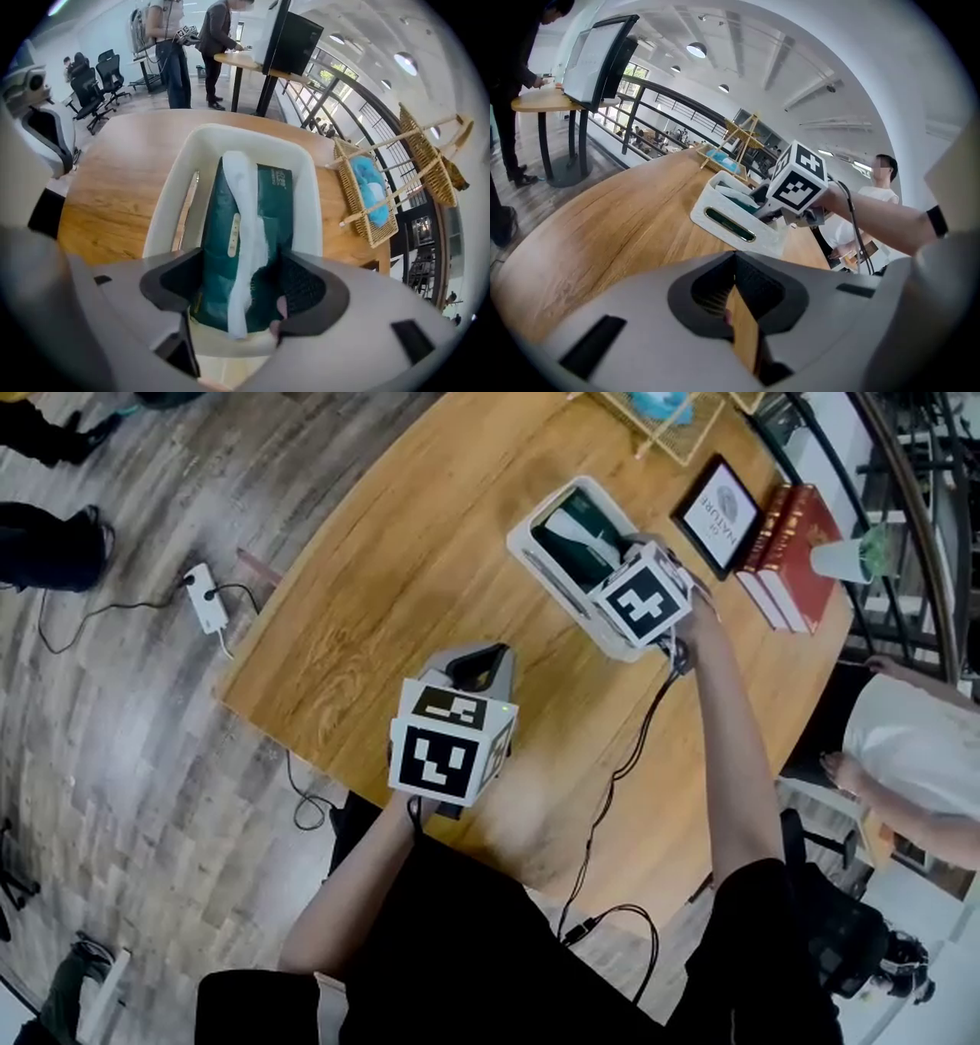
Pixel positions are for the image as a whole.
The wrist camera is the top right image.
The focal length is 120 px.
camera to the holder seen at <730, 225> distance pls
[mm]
240 millimetres.
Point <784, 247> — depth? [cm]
40.1 centimetres.
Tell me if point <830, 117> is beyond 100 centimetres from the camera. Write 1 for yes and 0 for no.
1
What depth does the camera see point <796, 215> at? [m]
0.202 metres.
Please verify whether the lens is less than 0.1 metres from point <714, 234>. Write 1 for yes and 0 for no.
0
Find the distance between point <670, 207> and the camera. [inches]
9.7 inches.
